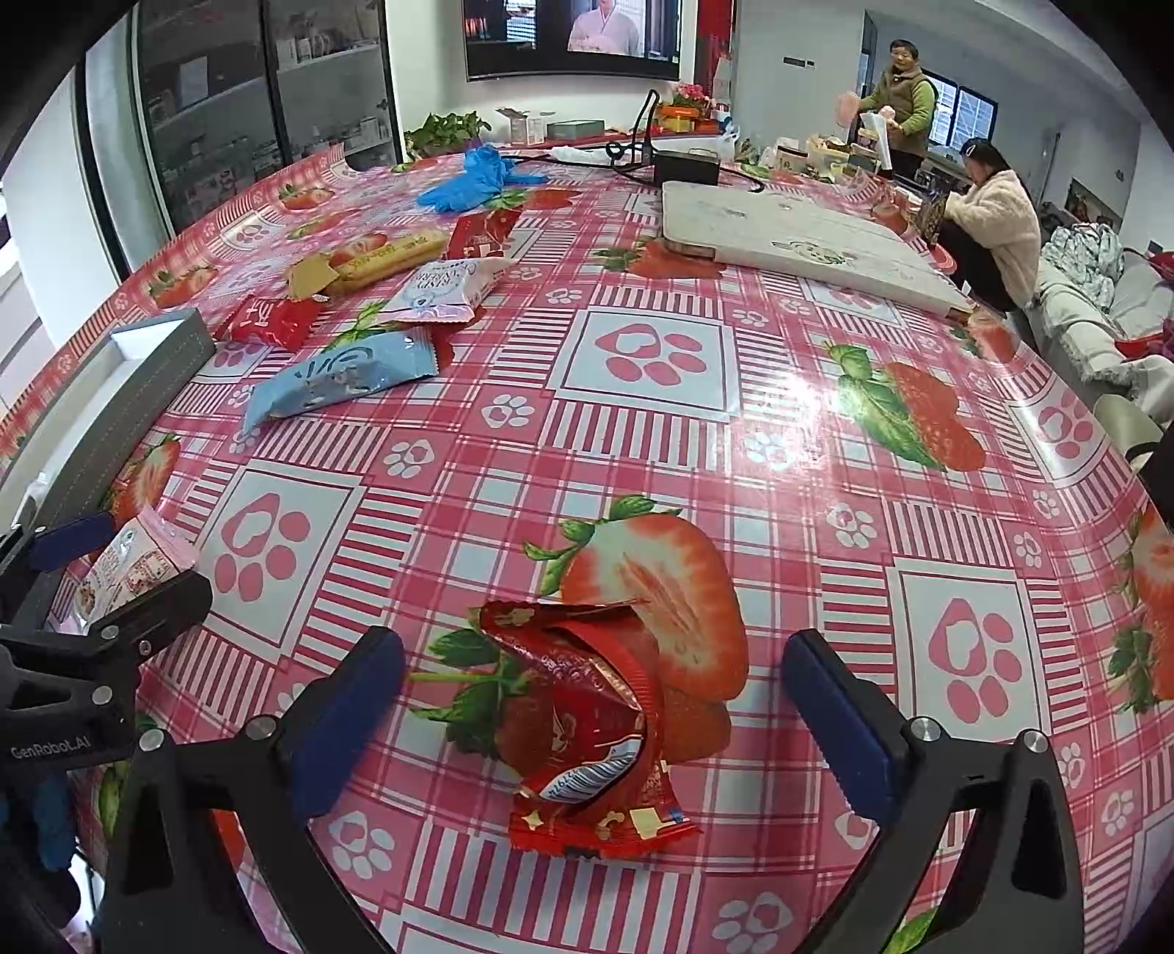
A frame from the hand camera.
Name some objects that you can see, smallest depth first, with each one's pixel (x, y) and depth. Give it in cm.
- red snack packet: [602, 787]; 7.0 cm
- blue snack packet: [378, 362]; 17.1 cm
- pink white snack packet: [441, 290]; 19.2 cm
- red snack packet: [287, 324]; 19.7 cm
- red snack packet: [483, 234]; 23.0 cm
- white folded board: [766, 230]; 27.4 cm
- blue disposable glove: [486, 172]; 35.5 cm
- black power adapter: [668, 166]; 35.7 cm
- green potted plant: [451, 133]; 144.9 cm

